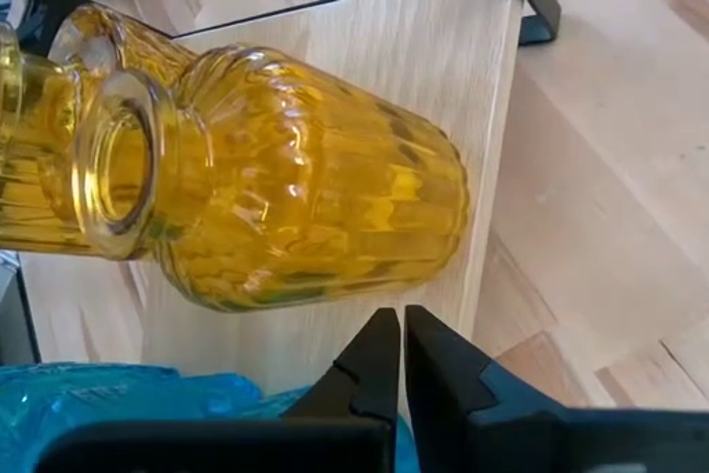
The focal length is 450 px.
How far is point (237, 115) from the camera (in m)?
0.083
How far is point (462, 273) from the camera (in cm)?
14.5
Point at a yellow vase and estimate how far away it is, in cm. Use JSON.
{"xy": [284, 185], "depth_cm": 8.2}
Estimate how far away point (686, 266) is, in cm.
14.5
